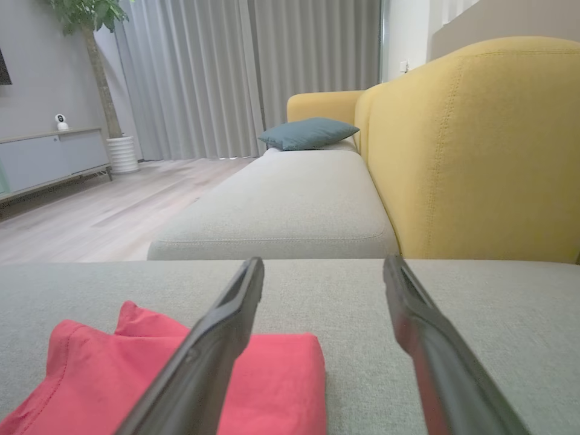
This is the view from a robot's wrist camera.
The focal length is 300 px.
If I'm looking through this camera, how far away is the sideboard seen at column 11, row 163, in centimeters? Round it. 214 cm
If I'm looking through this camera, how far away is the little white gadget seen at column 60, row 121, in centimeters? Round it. 286 cm
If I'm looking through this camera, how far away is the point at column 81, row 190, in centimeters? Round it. 274 cm
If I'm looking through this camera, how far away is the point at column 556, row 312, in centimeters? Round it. 28 cm
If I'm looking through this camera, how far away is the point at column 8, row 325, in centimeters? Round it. 34 cm
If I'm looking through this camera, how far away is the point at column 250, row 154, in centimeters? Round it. 389 cm
